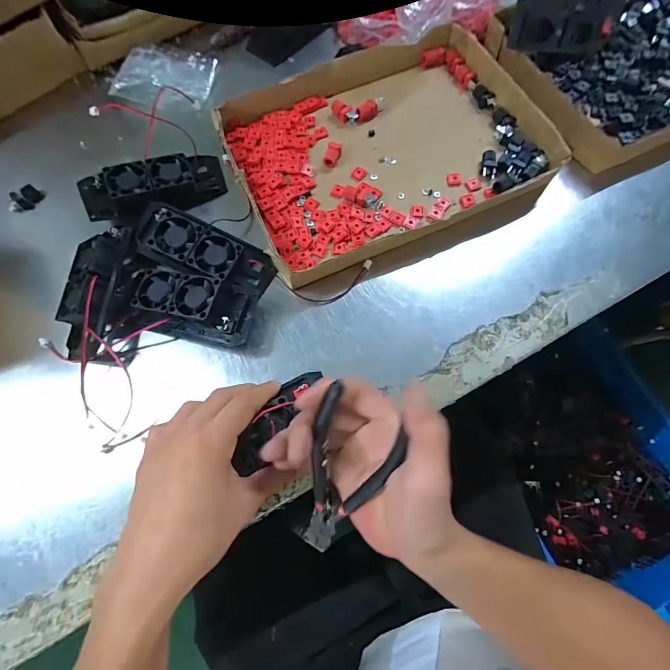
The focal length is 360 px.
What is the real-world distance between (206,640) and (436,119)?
700mm

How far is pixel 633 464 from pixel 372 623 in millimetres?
738

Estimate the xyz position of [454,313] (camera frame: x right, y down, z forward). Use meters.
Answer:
(0.113, -0.020, 0.341)

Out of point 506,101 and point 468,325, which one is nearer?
point 468,325

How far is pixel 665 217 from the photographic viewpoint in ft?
1.205

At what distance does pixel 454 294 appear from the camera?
347 millimetres

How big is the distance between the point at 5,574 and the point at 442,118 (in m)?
0.597

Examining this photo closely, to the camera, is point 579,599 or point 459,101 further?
point 459,101

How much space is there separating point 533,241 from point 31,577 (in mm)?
527

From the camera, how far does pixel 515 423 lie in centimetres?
86.0

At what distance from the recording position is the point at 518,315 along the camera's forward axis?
33.9 centimetres

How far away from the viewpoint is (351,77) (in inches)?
16.72

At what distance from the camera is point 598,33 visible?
407mm

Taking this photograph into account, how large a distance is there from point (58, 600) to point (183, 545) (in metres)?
0.166

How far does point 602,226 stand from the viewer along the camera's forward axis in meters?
0.369

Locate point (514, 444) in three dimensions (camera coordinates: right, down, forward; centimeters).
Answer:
(42.4, 25.7, 84.9)

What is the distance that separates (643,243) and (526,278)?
12.6 cm

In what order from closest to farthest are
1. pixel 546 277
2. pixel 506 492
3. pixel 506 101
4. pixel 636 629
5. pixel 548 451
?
1. pixel 636 629
2. pixel 546 277
3. pixel 506 101
4. pixel 506 492
5. pixel 548 451

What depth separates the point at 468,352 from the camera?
1.080ft

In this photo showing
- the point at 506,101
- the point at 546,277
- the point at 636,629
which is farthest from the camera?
the point at 506,101

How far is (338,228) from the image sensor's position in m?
0.362

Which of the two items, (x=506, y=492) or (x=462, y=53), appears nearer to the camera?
(x=462, y=53)

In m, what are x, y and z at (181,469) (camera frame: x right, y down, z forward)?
(-0.093, 0.081, 0.218)
